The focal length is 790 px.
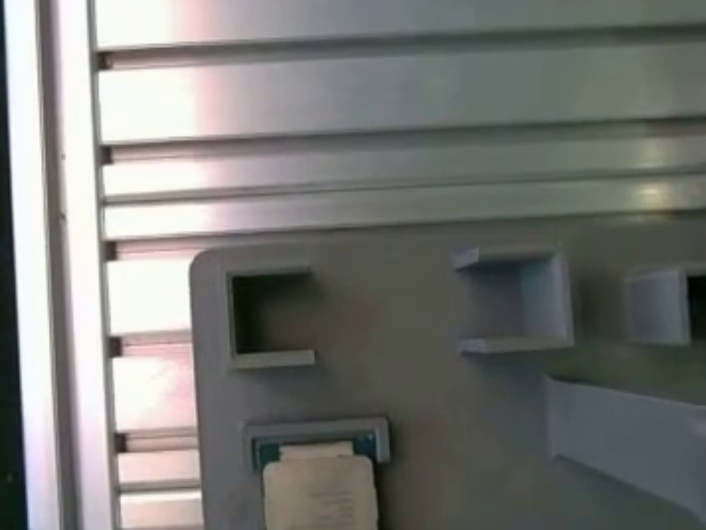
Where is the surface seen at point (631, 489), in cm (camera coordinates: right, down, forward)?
(11.4, 9.2, 32.6)

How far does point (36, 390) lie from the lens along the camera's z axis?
31.1cm

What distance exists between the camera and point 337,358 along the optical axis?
0.318 m

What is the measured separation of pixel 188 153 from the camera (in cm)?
32.7

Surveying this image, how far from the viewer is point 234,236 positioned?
32.6 cm

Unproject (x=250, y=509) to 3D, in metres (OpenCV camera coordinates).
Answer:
(-0.041, 0.098, 0.308)

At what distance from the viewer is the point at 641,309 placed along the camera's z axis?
0.317 meters

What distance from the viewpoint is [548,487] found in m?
0.322

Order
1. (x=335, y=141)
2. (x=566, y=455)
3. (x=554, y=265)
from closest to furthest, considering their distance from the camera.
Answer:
(x=554, y=265), (x=566, y=455), (x=335, y=141)

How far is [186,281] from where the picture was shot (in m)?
0.321

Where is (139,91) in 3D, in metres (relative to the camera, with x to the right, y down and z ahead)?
(-0.090, -0.072, 0.326)

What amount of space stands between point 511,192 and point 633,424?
0.121 meters

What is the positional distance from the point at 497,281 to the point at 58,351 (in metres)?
0.183

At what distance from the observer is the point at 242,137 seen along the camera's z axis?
0.328 metres

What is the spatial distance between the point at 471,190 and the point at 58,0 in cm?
19.1

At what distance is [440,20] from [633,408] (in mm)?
181

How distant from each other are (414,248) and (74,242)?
0.140 m

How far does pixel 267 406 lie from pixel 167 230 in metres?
0.084

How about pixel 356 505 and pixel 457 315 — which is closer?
pixel 356 505

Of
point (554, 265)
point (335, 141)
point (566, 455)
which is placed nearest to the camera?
point (554, 265)

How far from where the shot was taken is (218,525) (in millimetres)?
307

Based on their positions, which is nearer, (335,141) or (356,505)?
(356,505)

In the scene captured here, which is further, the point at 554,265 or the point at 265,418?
the point at 265,418
